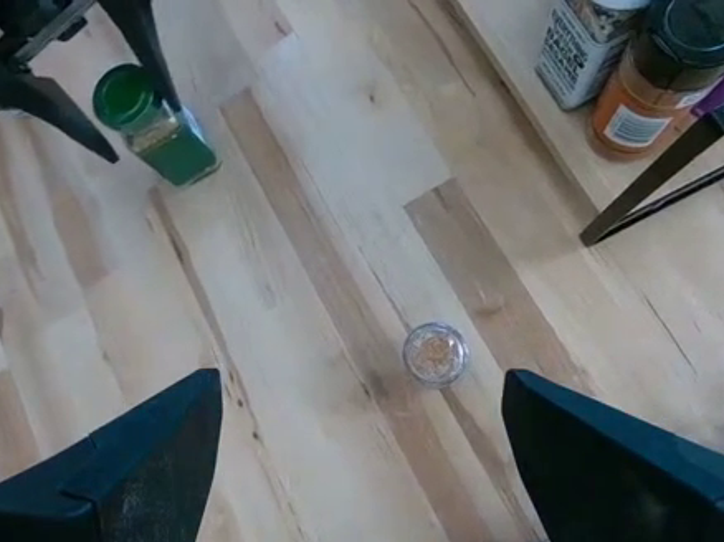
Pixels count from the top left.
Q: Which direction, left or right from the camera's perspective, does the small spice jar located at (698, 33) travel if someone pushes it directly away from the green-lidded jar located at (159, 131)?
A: right
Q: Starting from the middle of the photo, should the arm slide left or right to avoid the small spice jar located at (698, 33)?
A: left
